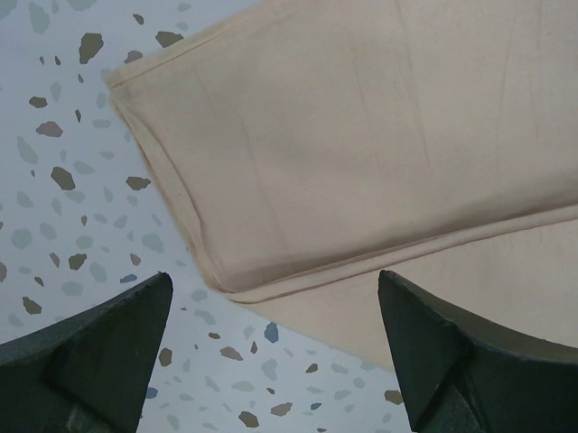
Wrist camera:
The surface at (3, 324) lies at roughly thirty-two centimetres from the camera.
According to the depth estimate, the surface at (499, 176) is twenty-five centimetres from the camera.
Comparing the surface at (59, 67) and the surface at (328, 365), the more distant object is the surface at (328, 365).
